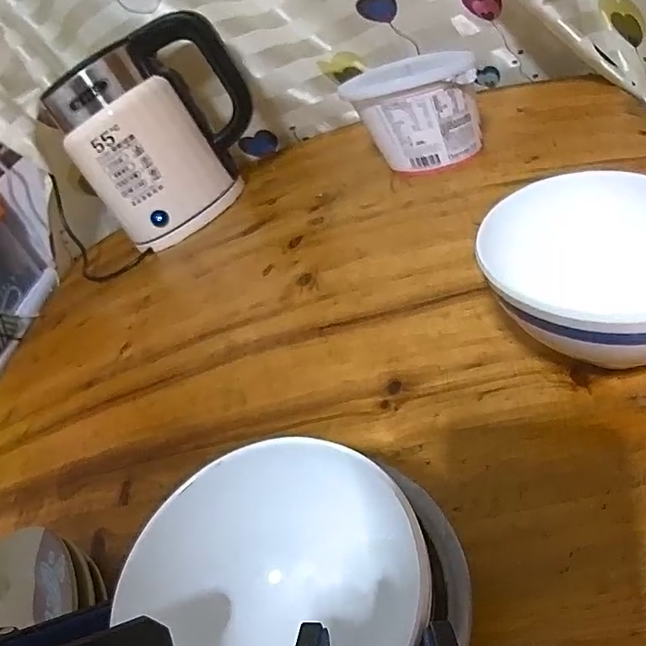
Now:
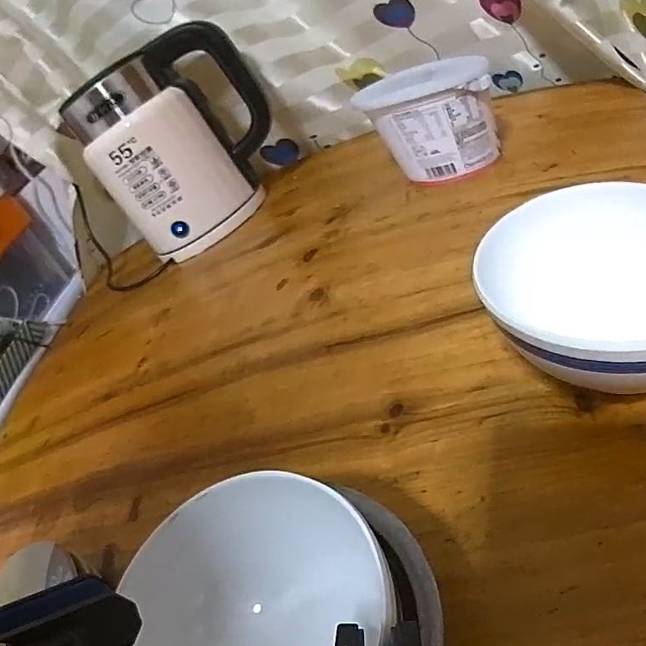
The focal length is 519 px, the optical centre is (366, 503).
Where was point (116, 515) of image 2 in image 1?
[104, 500]
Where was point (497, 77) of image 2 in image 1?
[478, 71]
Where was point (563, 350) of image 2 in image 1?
[567, 321]
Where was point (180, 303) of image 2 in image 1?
[161, 290]
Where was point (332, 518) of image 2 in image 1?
[359, 480]
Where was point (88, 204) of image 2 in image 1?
[63, 195]
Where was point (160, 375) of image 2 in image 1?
[145, 361]
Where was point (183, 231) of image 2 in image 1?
[162, 220]
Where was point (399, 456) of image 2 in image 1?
[400, 430]
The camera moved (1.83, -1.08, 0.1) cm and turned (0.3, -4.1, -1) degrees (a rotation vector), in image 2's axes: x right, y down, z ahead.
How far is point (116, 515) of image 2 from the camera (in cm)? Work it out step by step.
In image 1: (104, 500)
Lens distortion: too large to triangulate
Estimated depth: about 30.7 cm
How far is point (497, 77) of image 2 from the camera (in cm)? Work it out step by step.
In image 1: (478, 71)
Lens distortion: too large to triangulate
Estimated depth: about 46.2 cm
